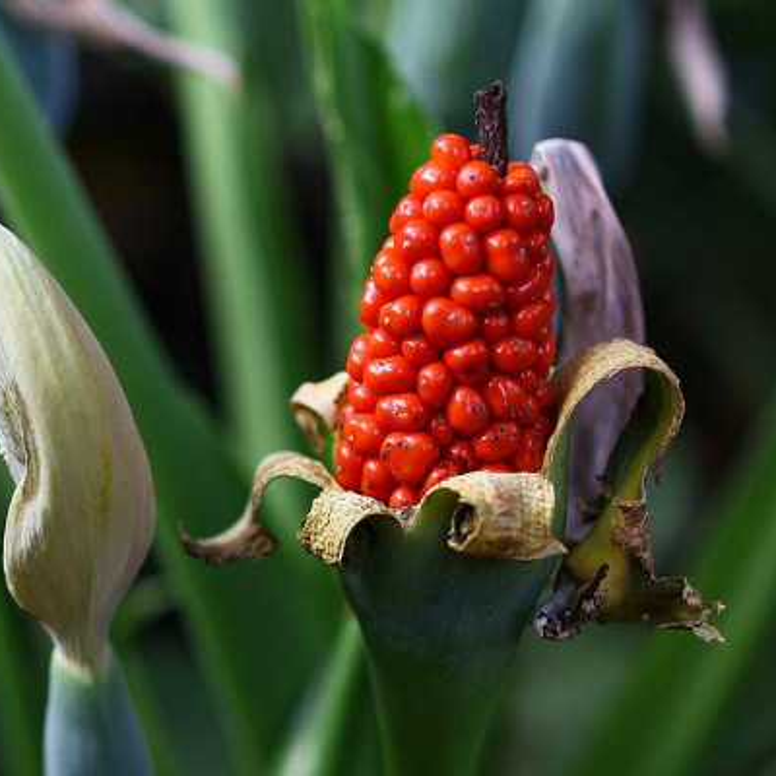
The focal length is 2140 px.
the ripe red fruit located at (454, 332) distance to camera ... 16 inches
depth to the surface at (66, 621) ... 17 inches
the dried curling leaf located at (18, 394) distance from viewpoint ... 16 inches
